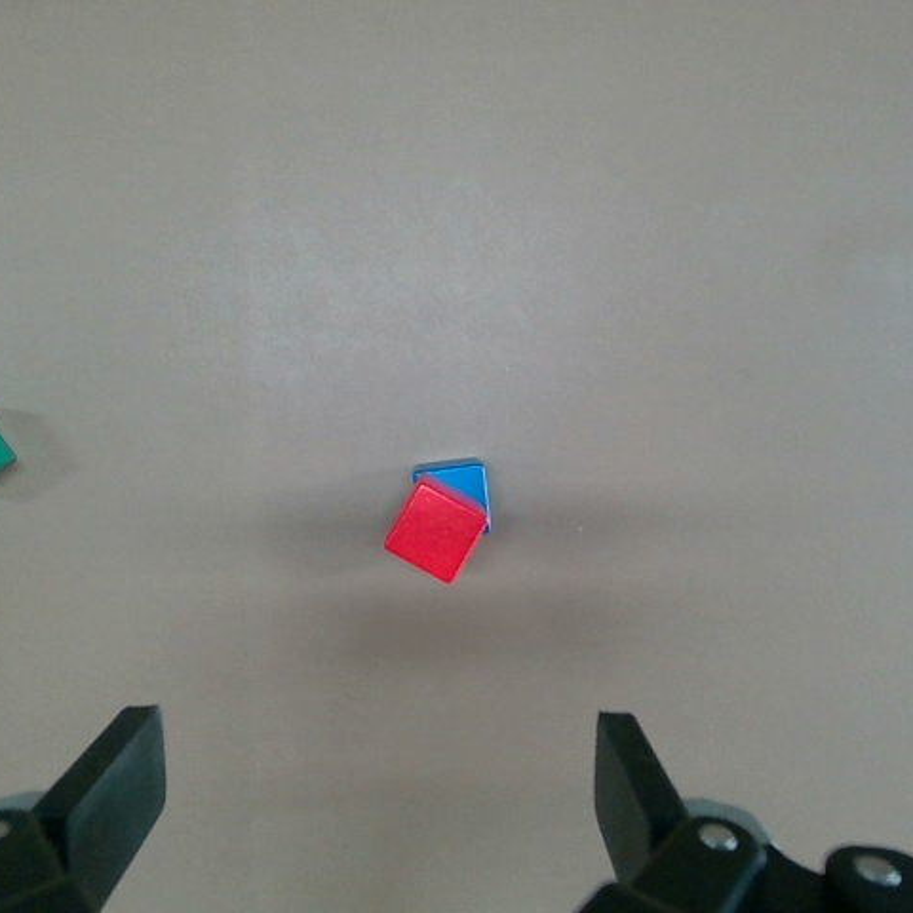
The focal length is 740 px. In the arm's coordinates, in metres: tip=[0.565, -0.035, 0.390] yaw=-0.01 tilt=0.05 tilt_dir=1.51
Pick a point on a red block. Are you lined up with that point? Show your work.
Red block: pixel (438, 533)
Going straight down, the gripper lands at: (412, 521)
Error right in the picture: about 0.016 m
Error up in the picture: about -0.008 m
Picture right, in the arm's axes = (cos(yaw), sin(yaw)) = (cos(-0.01), sin(-0.01)) = (1.000, -0.010)
Picture up, in the arm's axes = (-sin(yaw), cos(yaw)) = (0.010, 1.000)
Move = error right * picture right + error up * picture up = 0.016 * (1.000, -0.010) + (-0.008) * (0.010, 1.000) = (0.016, -0.008) m
New position = tip + move = (0.565, -0.035) + (0.016, -0.008) = (0.581, -0.043) m
Distance to move = sqrt(0.016^2 + (-0.008)^2) = 0.018 m
Lined up (within 0.02 m)? 0.018 < 0.02, so yes
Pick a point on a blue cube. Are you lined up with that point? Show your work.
Blue cube: pixel (461, 480)
Going straight down, the gripper lands at: (412, 521)
Error right in the picture: about 0.033 m
Error up in the picture: about 0.021 m
Picture right, in the arm's axes = (cos(yaw), sin(yaw)) = (cos(-0.01), sin(-0.01)) = (1.000, -0.010)
Picture up, in the arm's axes = (-sin(yaw), cos(yaw)) = (0.010, 1.000)
Move = error right * picture right + error up * picture up = 0.033 * (1.000, -0.010) + 0.021 * (0.010, 1.000) = (0.033, 0.021) m
New position = tip + move = (0.565, -0.035) + (0.033, 0.021) = (0.598, -0.014) m
Distance to move = sqrt(0.033^2 + 0.021^2) = 0.039 m
Lined up (within 0.02 m)? 0.039 >= 0.02, so no
